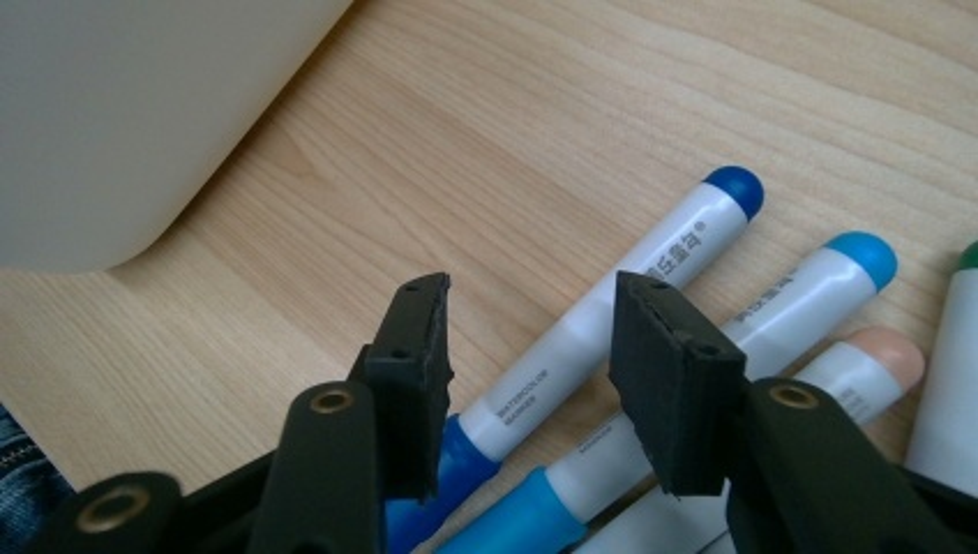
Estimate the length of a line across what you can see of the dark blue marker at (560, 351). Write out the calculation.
Real size ~ 1.5 cm
Edge pixels: (544, 334), (587, 379)
Apparent size = sqrt((587 - 544)**2 + (379 - 334)**2) = 62 px
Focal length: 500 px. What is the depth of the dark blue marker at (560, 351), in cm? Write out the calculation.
Depth = focal length * real size / apparent size = 500 * 1.5 / 62 = 12.1 cm
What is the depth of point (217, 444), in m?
0.143
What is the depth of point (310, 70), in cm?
16.0
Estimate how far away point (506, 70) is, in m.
0.146
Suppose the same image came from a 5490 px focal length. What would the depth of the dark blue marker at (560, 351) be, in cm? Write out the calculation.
Depth = focal length * real size / apparent size = 5490 * 1.5 / 62 = 132.8 cm
